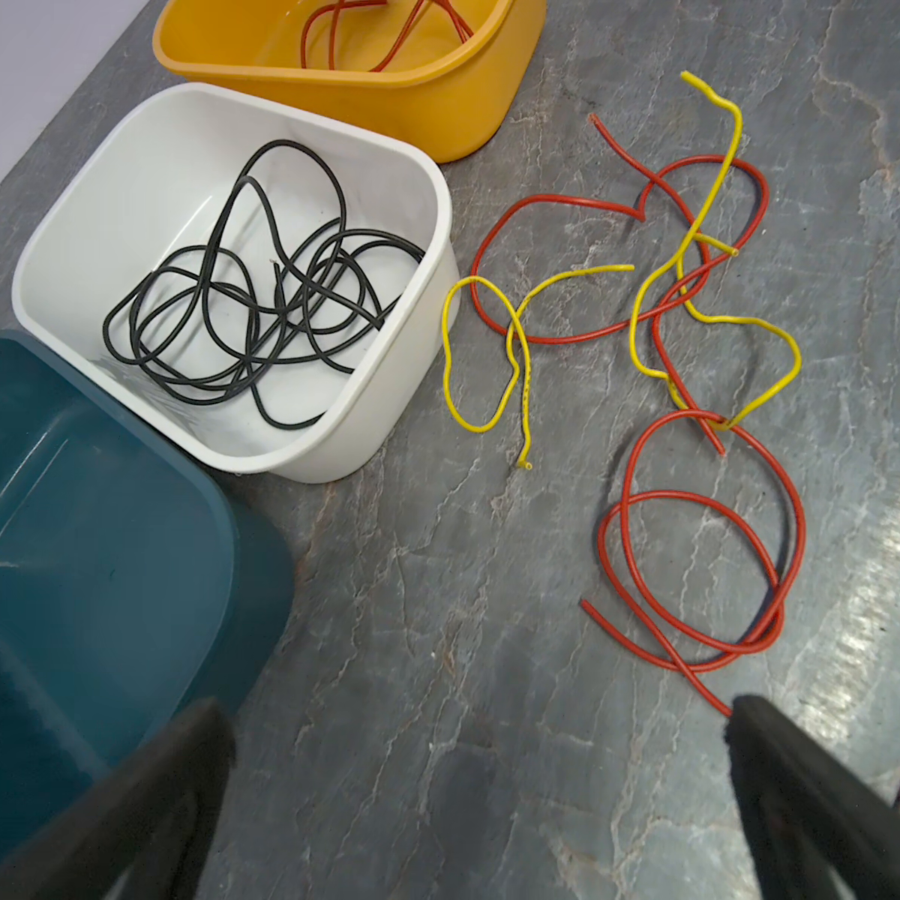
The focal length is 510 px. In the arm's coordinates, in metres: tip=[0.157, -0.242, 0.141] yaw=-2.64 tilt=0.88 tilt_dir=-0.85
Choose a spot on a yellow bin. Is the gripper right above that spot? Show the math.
Yellow bin: pixel (436, 101)
Spot straight below the gripper: (543, 696)
Gap right in the image ≈ -0.032 m
Gap up in the image ≈ 0.268 m
Image right, in the arm's axes = (cos(yaw), sin(yaw)) = (cos(-2.64), sin(-2.64)) = (-0.877, -0.481)
Image up, in the arm's axes = (-sin(yaw), cos(yaw)) = (0.481, -0.877)
Move = gap right × image right + gap up × image up = -0.032 × (-0.877, -0.481) + 0.268 × (0.481, -0.877) = (0.157, -0.220) m
Goal = tip + move = (0.157, -0.242) + (0.157, -0.220) = (0.314, -0.462) m
Distance to move = √(0.157² + (-0.220)²) = 0.270 m
Lined up (within 0.02 m)? 0.270 ≥ 0.02, so no
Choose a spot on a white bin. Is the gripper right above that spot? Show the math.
White bin: pixel (145, 195)
Spot straight below the gripper: (543, 696)
Gap right in the image ≈ -0.234 m
Gap up in the image ≈ 0.277 m
Image right, in the arm's axes = (cos(yaw), sin(yaw)) = (cos(-2.64), sin(-2.64)) = (-0.877, -0.481)
Image up, in the arm's axes = (-sin(yaw), cos(yaw)) = (0.481, -0.877)
Move = gap right × image right + gap up × image up = -0.234 × (-0.877, -0.481) + 0.277 × (0.481, -0.877) = (0.338, -0.130) m
Goal = tip + move = (0.157, -0.242) + (0.338, -0.130) = (0.495, -0.372) m
Distance to move = √(0.338² + (-0.130)²) = 0.362 m
Lined up (within 0.02 m)? 0.362 ≥ 0.02, so no
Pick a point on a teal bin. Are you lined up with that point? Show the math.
Teal bin: pixel (40, 589)
Spot straight below the gripper: (543, 696)
Gap right in the image ≈ -0.284 m
Gap up in the image ≈ 0.052 m
Image right, in the arm's axes = (cos(yaw), sin(yaw)) = (cos(-2.64), sin(-2.64)) = (-0.877, -0.481)
Image up, in the arm's axes = (-sin(yaw), cos(yaw)) = (0.481, -0.877)
Move = gap right × image right + gap up × image up = -0.284 × (-0.877, -0.481) + 0.052 × (0.481, -0.877) = (0.274, 0.091) m
Goal = tip + move = (0.157, -0.242) + (0.274, 0.091) = (0.431, -0.151) m
Distance to move = √(0.274² + 0.091²) = 0.289 m
Lined up (within 0.02 m)? 0.289 ≥ 0.02, so no
